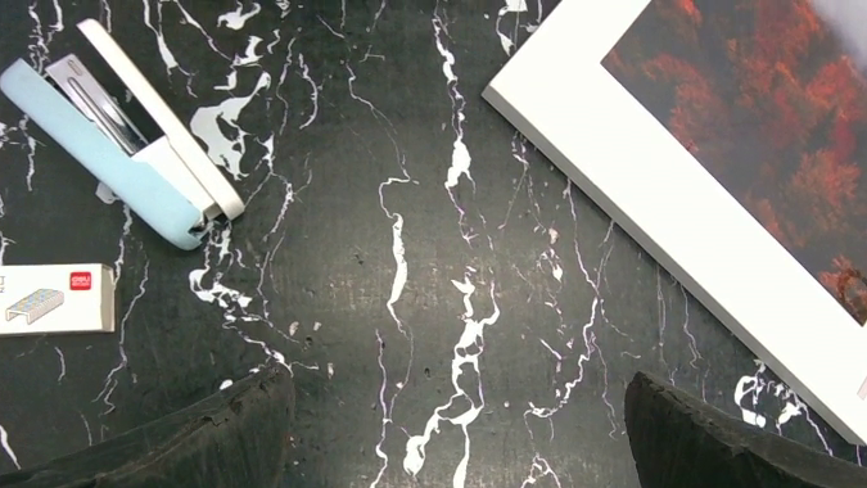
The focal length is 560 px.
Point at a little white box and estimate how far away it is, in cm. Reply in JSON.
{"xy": [17, 301], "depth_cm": 23.9}
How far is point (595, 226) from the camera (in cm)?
33.4
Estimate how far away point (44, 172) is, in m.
0.26
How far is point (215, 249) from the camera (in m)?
0.28
